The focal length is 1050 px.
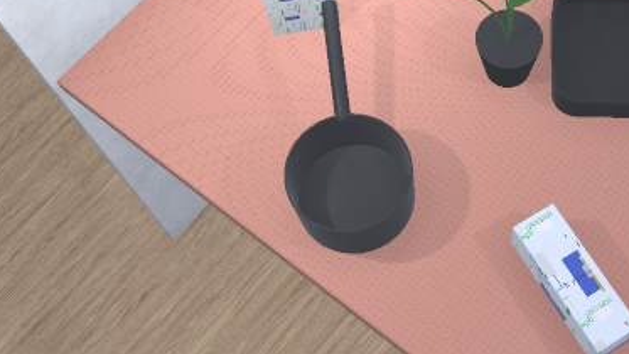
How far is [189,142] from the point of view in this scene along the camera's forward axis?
1.556 m

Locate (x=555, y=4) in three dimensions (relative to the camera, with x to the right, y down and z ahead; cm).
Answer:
(35.3, -25.5, 151.8)

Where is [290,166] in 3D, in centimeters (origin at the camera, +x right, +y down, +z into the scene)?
(-3.1, -1.5, 143.5)

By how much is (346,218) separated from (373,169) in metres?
0.081

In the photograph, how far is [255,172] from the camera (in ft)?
4.997

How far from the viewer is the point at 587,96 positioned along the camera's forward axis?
1491mm

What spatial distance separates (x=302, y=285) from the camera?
7.118 feet

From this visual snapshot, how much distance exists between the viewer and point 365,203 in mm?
1477

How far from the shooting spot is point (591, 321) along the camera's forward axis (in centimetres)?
130.5

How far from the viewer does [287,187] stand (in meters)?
1.403

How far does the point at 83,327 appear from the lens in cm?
220.4

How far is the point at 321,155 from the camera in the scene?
4.954 feet

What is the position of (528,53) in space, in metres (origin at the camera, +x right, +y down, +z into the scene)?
(0.296, -0.172, 1.439)
